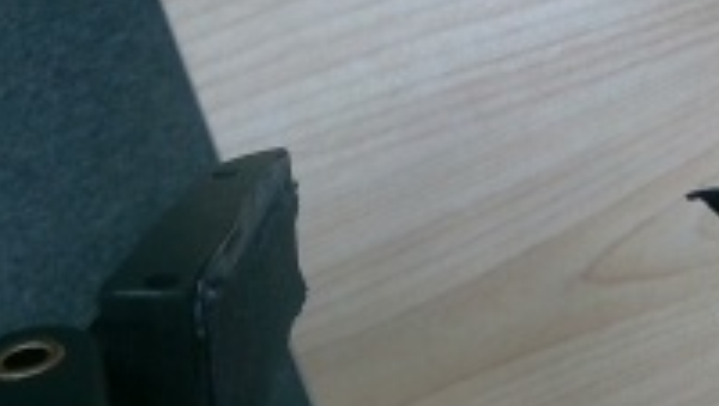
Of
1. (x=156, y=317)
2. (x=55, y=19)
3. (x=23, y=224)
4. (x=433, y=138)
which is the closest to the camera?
(x=156, y=317)

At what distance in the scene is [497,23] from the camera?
8.09 inches

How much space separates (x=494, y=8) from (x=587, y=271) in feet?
0.244

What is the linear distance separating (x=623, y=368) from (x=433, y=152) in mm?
71

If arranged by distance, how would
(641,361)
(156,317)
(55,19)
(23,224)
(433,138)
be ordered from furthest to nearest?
(55,19), (23,224), (433,138), (641,361), (156,317)

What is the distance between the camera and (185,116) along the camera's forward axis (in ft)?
3.107

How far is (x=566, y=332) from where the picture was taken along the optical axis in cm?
18.2

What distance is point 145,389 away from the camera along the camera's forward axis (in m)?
0.078

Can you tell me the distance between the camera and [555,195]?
7.53 inches

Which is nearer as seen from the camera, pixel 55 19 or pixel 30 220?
pixel 30 220

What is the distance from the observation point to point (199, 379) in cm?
7.7

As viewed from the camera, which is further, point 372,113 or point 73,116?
point 73,116

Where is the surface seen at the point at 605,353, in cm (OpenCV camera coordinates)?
(5.9, 3.6, 18.0)

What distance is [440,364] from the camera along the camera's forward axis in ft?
0.600

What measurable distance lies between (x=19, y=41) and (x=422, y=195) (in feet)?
3.030

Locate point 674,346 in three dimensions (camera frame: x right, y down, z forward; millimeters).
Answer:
(75, 35, 178)

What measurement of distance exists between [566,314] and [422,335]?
1.38 inches

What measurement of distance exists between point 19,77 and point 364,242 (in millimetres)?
899

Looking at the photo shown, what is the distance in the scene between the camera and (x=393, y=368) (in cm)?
18.4

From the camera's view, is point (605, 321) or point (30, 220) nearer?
point (605, 321)

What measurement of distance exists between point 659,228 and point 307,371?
0.093 meters

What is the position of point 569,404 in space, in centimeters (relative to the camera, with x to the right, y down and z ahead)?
(4.9, 4.7, 17.7)

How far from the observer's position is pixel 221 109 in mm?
206
